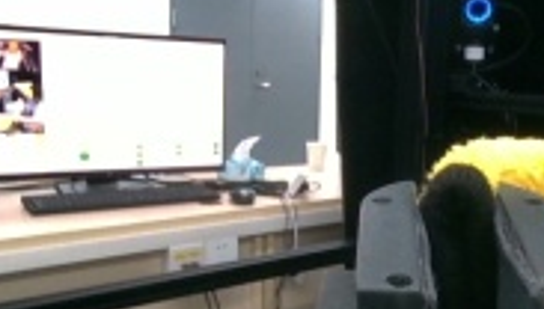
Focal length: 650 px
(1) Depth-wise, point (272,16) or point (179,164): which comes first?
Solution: point (179,164)
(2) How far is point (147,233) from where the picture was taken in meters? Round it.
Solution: 1.4
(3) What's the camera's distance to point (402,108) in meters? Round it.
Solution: 1.4
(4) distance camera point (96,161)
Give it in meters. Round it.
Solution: 1.7
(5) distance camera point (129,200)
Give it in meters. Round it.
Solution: 1.6
